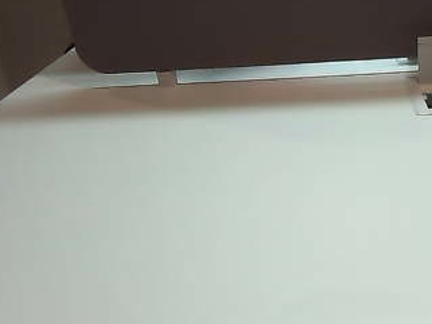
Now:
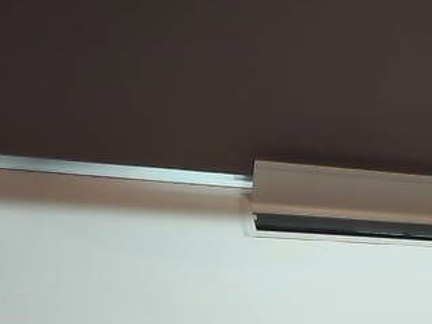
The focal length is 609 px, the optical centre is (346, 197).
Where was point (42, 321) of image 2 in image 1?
[238, 208]
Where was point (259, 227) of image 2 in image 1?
[431, 106]
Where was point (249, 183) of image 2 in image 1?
[415, 66]
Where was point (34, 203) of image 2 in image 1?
[216, 110]
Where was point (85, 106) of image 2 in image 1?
[246, 9]
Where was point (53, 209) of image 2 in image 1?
[233, 112]
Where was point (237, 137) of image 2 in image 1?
[397, 16]
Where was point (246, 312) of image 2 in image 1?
[431, 186]
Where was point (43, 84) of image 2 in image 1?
out of view
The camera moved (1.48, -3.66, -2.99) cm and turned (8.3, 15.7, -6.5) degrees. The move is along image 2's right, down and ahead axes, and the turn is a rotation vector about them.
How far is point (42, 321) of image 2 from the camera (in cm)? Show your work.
Match in image 1: (238, 208)
Lens distortion: small
Corrected for the turn = (238, 208) rotated by (-8.3, -15.7, 6.5) degrees = (44, 279)
Shift in y = 279 - 321 = -42 px
Pixels from centre = 279 - 197 = 82 px
Depth = (focal length * move down - pixels from centre * move ahead) / shift = (609 * (-3.66) - 82 * (-2.99)) / (-42) = (-2228.94 - (-245.18)) / (-42) = -1983.76 / (-42) = 47.2 cm
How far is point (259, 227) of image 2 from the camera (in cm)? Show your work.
Match in image 1: (431, 106)
Lens distortion: small
Corrected for the turn = (431, 106) rotated by (-8.3, -15.7, 6.5) degrees = (268, 196)
Shift in y = 196 - 227 = -31 px
Pixels from centre = 196 - 197 = -1 px
Depth = (focal length * move down - pixels from centre * move ahead) / shift = (609 * (-3.66) - (-1) * (-2.99)) / (-31) = (-2228.94 - 2.99) / (-31) = -2231.93 / (-31) = 72.0 cm
